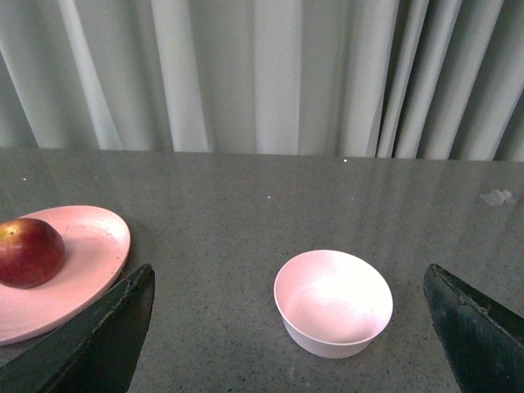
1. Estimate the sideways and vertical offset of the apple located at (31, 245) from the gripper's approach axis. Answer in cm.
The gripper should go 27.7 centimeters to the left and 16.3 centimeters down.
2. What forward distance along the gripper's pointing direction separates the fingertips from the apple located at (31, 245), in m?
Around 0.222 meters forward.
